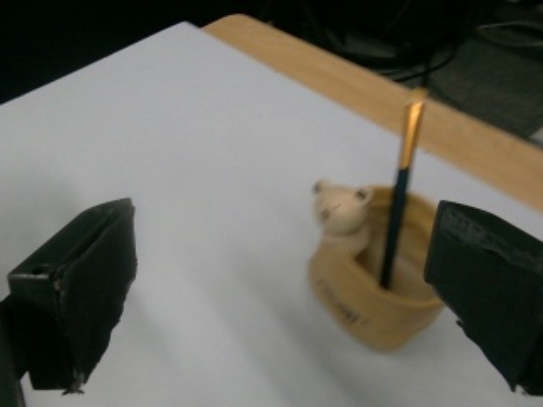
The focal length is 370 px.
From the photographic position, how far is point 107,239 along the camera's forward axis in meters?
0.075

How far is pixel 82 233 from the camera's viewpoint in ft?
0.234

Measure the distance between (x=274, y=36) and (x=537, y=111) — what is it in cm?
117.4

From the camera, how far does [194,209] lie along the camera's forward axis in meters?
0.315

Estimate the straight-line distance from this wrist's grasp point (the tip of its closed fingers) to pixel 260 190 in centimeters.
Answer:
21.3

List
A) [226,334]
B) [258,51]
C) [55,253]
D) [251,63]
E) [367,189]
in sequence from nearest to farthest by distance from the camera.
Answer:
[55,253]
[367,189]
[226,334]
[251,63]
[258,51]

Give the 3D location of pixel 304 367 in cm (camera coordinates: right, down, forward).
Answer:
(2.0, 10.3, 23.3)

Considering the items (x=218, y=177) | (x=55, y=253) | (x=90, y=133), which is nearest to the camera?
(x=55, y=253)

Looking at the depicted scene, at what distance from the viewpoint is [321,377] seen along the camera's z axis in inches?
9.04

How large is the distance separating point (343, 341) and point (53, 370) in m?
0.209

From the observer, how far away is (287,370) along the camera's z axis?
232 millimetres

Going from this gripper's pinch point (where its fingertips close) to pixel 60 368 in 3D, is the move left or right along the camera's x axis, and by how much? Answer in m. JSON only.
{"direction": "left", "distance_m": 0.037}

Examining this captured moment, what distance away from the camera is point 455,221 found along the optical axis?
0.086 meters

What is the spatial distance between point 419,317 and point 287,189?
0.163 m

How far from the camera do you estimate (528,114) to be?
1.295m

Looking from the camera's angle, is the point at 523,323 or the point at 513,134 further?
the point at 513,134

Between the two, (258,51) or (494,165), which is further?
(258,51)

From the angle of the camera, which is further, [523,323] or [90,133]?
[90,133]

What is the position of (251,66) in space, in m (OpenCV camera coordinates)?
(-0.024, -0.167, 0.450)

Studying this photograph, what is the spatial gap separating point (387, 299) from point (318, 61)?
1.252 feet

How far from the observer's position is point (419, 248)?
0.774ft

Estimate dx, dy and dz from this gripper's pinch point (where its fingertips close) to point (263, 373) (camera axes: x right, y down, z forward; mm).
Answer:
(-5, 101, 119)

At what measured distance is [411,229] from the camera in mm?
232

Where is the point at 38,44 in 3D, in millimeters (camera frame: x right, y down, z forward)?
(-610, -415, 914)

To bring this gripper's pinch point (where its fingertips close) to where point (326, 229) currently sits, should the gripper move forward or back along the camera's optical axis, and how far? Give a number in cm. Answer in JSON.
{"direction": "forward", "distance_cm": 7.9}

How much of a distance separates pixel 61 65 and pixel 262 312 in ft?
3.440

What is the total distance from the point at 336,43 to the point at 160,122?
129.6 centimetres
